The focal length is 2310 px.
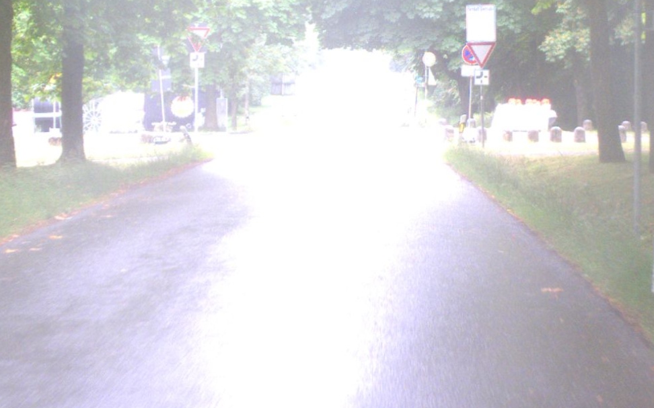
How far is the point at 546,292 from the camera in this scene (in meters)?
17.4

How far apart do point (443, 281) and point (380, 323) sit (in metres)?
2.86

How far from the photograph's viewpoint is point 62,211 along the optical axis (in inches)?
1092

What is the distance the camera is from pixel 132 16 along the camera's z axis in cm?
5088

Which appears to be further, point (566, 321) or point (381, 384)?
point (566, 321)

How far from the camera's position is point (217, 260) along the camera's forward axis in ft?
64.4

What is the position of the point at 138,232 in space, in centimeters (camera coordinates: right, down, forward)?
(-194, 29, 2381)

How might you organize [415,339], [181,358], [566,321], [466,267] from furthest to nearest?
[466,267] > [566,321] > [415,339] > [181,358]

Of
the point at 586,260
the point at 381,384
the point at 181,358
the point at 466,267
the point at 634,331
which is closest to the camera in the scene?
the point at 381,384

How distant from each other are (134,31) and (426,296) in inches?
1432

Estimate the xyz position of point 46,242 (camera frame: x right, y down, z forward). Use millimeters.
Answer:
(-2776, 372, 22931)

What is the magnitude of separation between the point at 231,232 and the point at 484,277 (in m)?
5.49

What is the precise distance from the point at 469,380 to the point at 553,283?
19.7ft

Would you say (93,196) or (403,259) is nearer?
(403,259)

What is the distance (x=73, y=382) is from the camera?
1215 centimetres

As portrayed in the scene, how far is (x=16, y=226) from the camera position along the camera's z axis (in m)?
24.3

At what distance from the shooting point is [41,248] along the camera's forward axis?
880 inches

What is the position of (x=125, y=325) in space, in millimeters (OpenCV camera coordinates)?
(-1286, 774, 14831)

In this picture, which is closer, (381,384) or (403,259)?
(381,384)

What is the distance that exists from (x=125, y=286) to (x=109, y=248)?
401 centimetres

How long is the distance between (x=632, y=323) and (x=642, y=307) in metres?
1.30

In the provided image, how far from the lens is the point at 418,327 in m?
15.0

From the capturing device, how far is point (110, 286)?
17.7m
